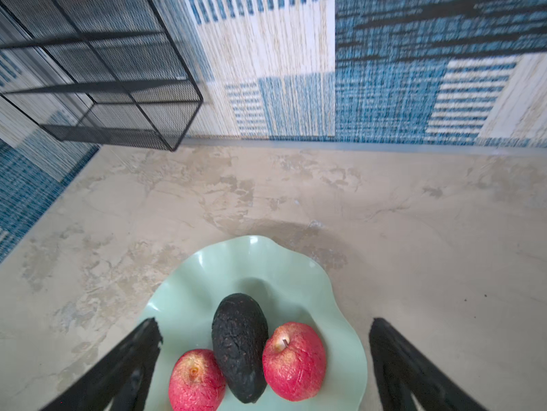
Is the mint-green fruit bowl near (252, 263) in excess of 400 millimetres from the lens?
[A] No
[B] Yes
[A]
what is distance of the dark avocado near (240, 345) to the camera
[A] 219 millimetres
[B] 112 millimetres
[A]
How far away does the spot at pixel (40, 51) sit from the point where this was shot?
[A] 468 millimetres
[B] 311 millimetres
[A]
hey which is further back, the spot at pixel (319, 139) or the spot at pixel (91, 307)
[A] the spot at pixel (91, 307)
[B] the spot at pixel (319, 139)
[B]
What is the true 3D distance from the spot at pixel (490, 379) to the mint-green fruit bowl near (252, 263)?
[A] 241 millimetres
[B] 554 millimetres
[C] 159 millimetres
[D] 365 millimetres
[A]
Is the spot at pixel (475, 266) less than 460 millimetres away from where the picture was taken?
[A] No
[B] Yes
[B]
